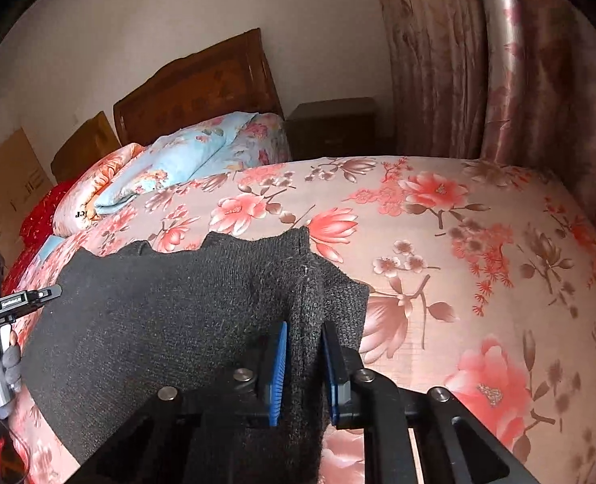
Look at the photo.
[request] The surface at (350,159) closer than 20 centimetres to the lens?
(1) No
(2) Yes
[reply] 1
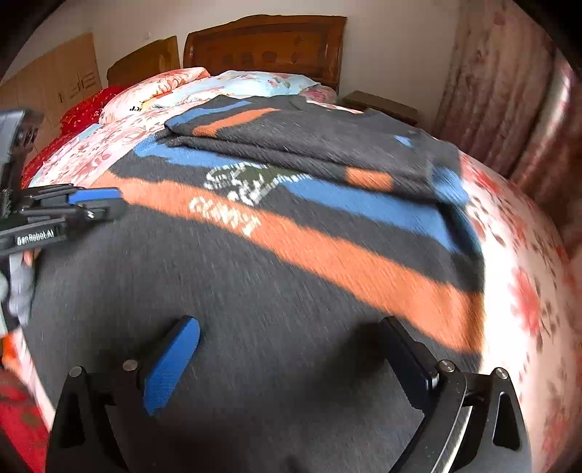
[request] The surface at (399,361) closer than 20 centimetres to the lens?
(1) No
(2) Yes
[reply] 2
